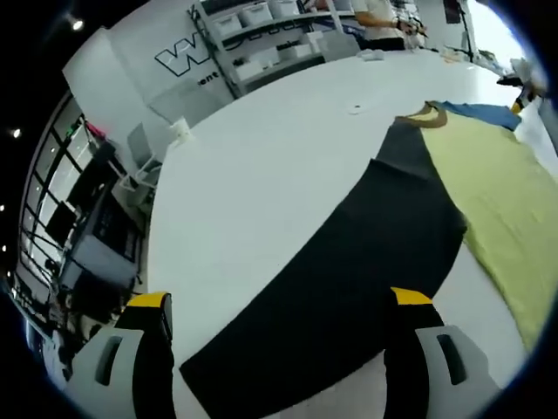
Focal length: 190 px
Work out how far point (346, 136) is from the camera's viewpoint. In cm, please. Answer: 26.0 cm
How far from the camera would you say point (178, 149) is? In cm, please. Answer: 55.9 cm
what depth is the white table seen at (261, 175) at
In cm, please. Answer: 27.0 cm
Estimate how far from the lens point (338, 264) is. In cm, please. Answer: 15.0 cm
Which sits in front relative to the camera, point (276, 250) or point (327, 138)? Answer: Point (276, 250)
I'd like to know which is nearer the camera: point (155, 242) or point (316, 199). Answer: Point (316, 199)
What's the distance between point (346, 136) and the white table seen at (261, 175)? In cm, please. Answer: 14.3 cm
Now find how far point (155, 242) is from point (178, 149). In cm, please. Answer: 41.9 cm
